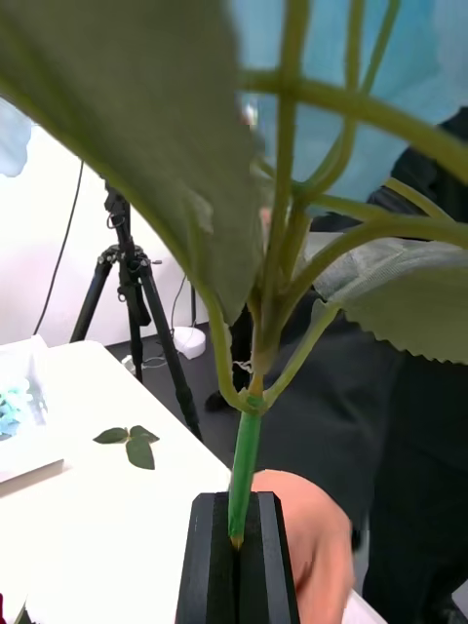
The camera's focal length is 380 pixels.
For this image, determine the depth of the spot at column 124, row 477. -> 59.4 cm from the camera.
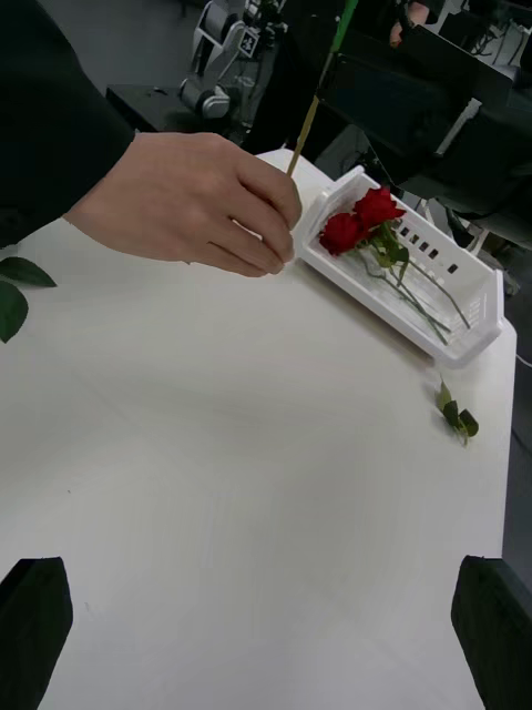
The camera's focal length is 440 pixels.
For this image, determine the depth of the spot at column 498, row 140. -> 21.0 cm from the camera.
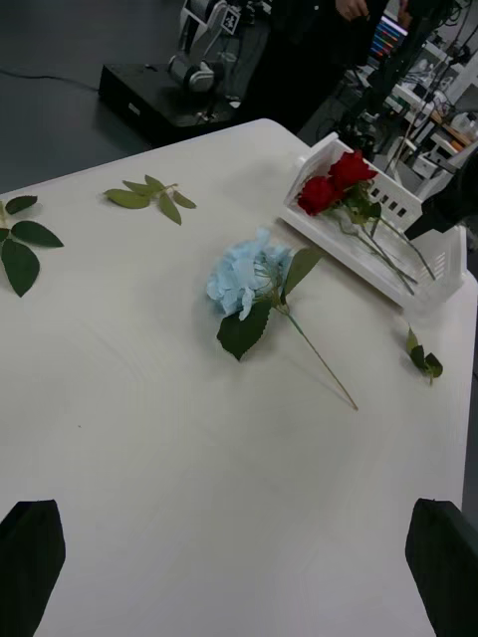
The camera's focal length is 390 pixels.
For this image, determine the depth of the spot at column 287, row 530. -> 39.5 cm from the camera.
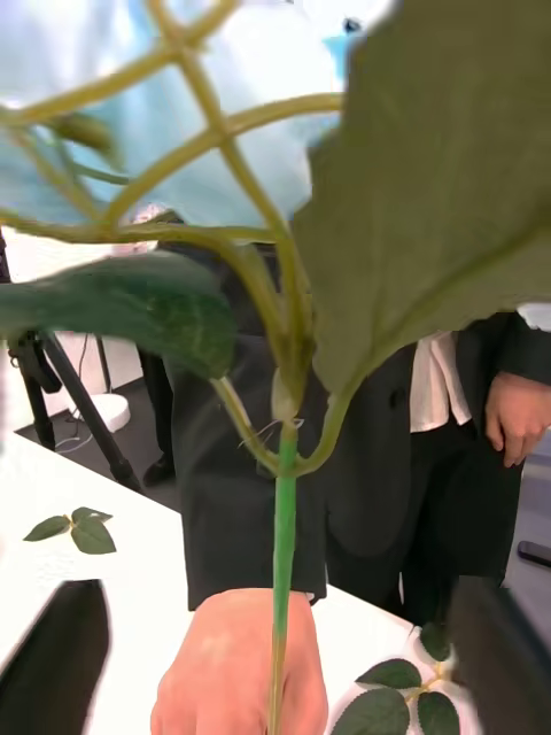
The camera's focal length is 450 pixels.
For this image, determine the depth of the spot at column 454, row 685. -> 39.8 cm from the camera.
